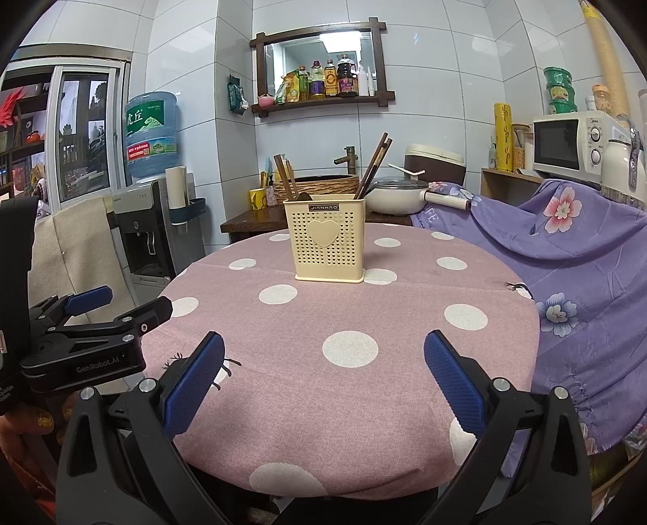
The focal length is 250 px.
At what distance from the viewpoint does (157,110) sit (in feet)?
2.406

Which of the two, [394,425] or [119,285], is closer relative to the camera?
[394,425]

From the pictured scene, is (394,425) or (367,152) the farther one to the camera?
(367,152)

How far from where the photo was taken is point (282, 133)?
4.146 feet

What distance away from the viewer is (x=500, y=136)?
0.896 meters

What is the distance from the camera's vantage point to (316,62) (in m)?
1.001

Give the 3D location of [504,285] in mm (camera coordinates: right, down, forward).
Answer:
(352, 48, 388)

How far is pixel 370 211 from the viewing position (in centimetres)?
100.8

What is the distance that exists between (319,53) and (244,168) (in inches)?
32.06

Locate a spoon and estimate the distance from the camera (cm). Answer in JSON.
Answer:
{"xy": [305, 196], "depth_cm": 45.5}

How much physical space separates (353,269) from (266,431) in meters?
0.320

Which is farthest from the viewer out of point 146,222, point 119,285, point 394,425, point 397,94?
point 397,94

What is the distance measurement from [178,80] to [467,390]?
4.709ft

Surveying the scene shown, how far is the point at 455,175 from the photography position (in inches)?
38.43

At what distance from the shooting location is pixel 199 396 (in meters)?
0.076

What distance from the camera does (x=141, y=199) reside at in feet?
2.582

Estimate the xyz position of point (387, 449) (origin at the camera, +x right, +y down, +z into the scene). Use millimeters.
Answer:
(56, 165, 165)

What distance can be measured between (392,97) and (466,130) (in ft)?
1.462
